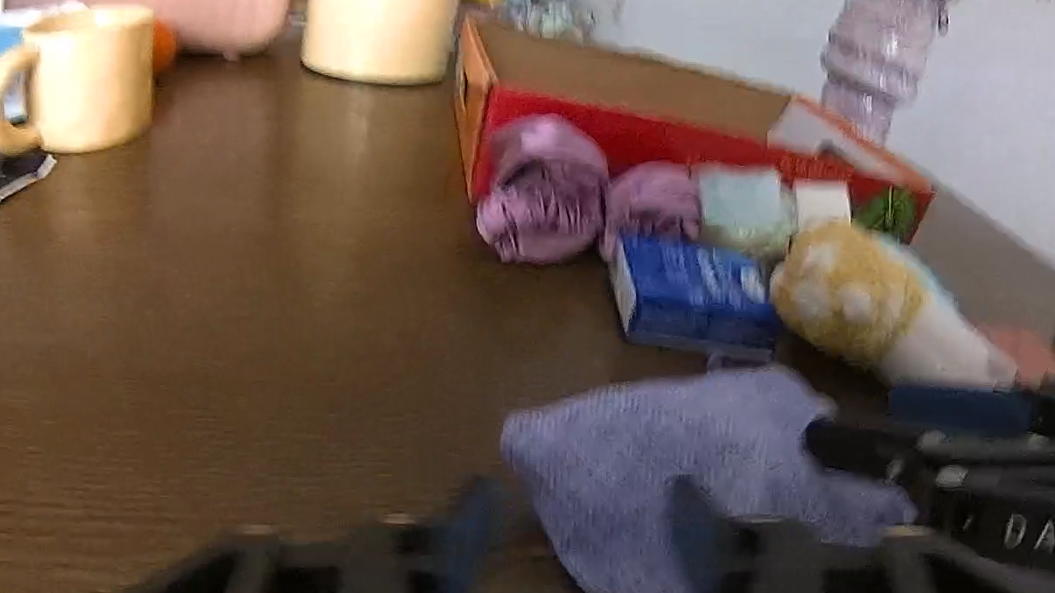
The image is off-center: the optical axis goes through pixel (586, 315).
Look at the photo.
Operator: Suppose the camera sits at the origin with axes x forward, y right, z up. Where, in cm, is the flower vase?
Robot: (68.0, 37.2, 37.0)
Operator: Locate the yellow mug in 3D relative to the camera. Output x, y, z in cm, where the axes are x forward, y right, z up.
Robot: (27.8, -29.3, 15.5)
